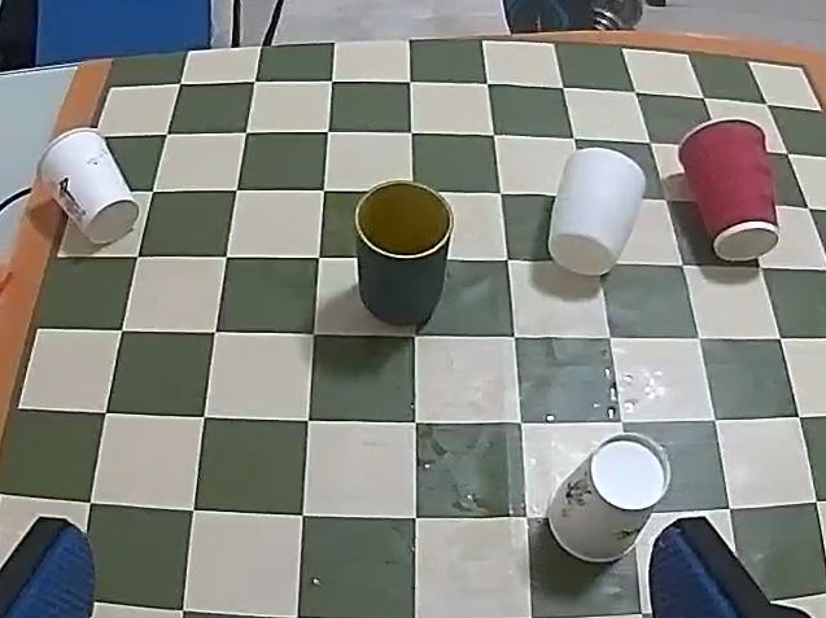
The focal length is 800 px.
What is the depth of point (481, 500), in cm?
56.2
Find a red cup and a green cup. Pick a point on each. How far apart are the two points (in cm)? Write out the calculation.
Red cup: at (725, 158), depth ≈ 65.1 cm
Green cup: at (401, 223), depth ≈ 60.5 cm
Gap in the image plane ≈ 30.1 cm
Depth gap = 65.1 - 60.5 = 4.6 cm
Distance = √(gap in the image plane² + depth gap²) = √(30.1² + 4.6²) = 30.4 cm
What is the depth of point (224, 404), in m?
0.608
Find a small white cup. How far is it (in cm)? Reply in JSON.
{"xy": [77, 165], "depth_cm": 66.2}
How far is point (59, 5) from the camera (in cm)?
118.7
